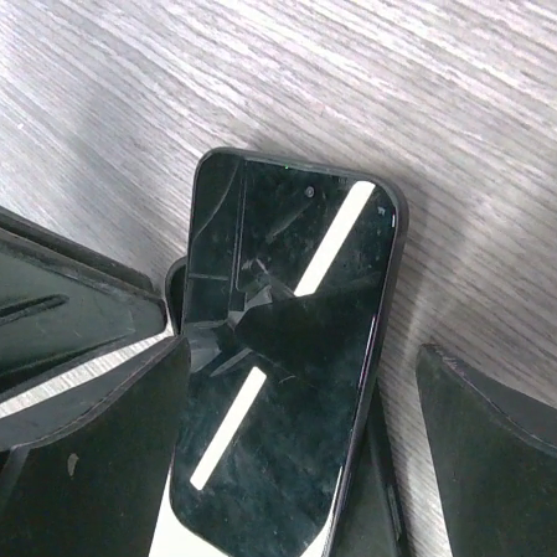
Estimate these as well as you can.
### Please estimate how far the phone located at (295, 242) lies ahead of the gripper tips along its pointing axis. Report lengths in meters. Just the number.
0.022

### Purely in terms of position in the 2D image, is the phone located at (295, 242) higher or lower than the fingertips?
Higher

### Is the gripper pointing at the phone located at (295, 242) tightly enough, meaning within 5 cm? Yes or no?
Yes

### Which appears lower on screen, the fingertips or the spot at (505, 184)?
The fingertips

